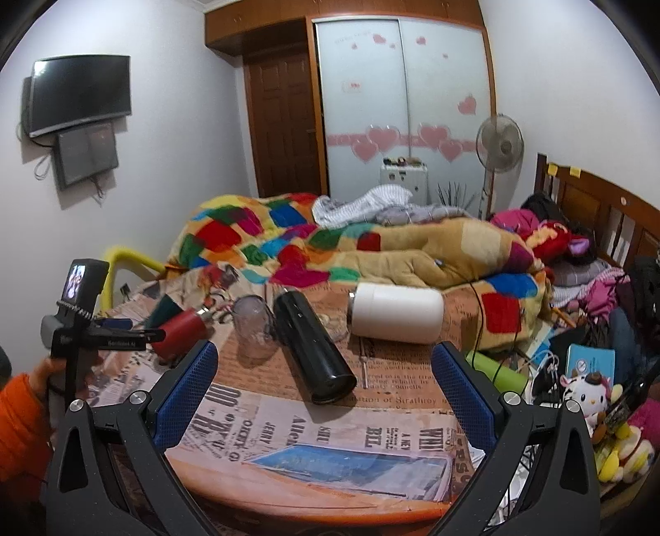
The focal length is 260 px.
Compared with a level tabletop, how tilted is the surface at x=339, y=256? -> 6 degrees
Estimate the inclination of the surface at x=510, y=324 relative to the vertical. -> 57 degrees
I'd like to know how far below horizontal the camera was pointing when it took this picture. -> 32 degrees
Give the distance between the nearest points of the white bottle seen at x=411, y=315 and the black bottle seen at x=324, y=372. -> 4 cm
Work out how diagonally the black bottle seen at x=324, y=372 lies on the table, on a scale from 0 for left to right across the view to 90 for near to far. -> 64 degrees
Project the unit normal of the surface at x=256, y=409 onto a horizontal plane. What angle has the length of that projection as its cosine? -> 90 degrees
